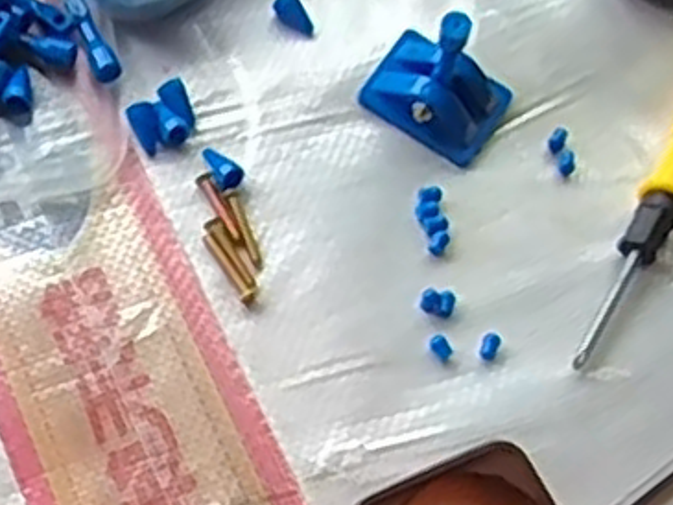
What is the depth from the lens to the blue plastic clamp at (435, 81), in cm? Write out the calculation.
Opposite edges: (468, 17), (386, 124)
True span parallel to the image plane ≈ 4.6 cm
Span in the image = √((468 − 386)² + (124 − 17)²) = 135 px
Focal length ≈ 1120 px
Distance from the camera = focal length × true span ÷ span in the image = 1120 × 4.6 ÷ 135 = 38.2 cm
